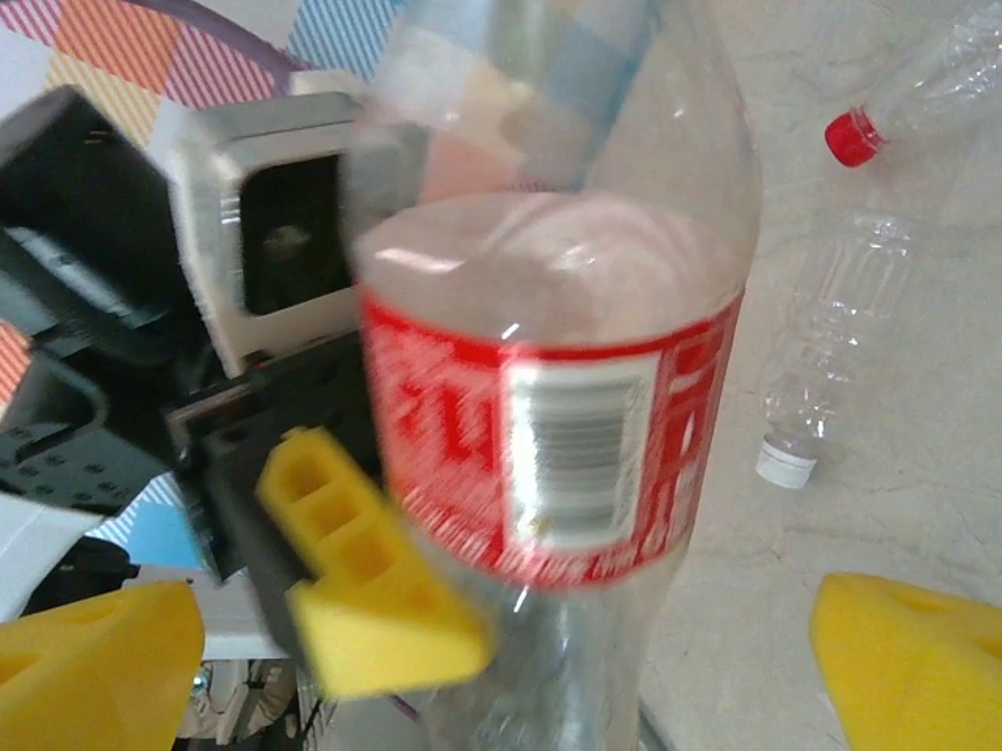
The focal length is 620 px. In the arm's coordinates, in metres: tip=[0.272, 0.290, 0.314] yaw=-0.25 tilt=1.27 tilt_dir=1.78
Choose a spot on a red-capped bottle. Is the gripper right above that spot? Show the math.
Red-capped bottle: pixel (926, 104)
Going straight down, the gripper lands: right of the picture
Offset right in the picture ≈ 0.045 m (measured parallel to the ground, though from here the point appears left of the landing spot)
Offset up in the picture ≈ 0.298 m
Picture right, in the arm's axes = (cos(yaw), sin(yaw)) = (cos(-0.25), sin(-0.25)) = (0.969, -0.247)
Picture up, in the arm's axes = (-sin(yaw), cos(yaw)) = (0.247, 0.969)
Move = offset right · picture right + offset up · picture up = 0.045 · (0.969, -0.247) + 0.298 · (0.247, 0.969) = (0.117, 0.278) m
Goal = tip + move = (0.272, 0.290) + (0.117, 0.278) = (0.389, 0.568) m
Length of the move = √(0.117² + 0.278²) = 0.302 m
Lined up (within 0.02 m)? 0.302 ≥ 0.02, so no
